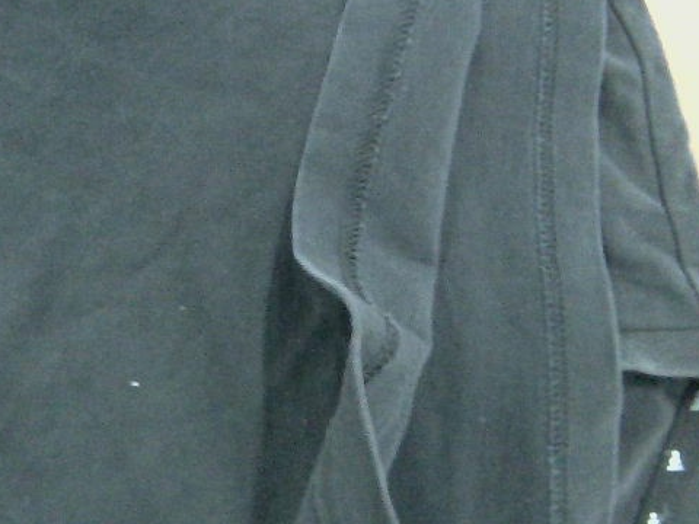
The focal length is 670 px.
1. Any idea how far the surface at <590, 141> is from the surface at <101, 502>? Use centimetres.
17.8
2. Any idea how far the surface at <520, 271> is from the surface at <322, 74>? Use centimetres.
8.5
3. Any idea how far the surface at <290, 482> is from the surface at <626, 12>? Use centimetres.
18.1
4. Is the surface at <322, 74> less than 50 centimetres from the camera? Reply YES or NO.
YES
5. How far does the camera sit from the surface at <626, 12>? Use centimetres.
21.9
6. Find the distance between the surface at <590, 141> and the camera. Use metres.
0.211
